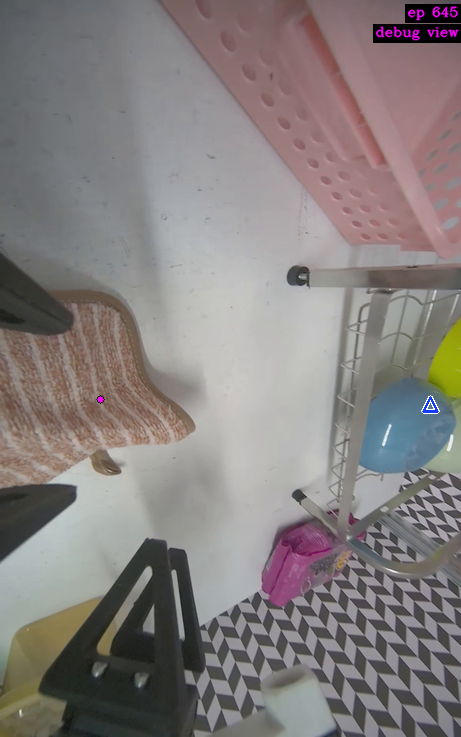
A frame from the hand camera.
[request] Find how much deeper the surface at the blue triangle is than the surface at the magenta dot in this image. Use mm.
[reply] Around 83 mm, I think.
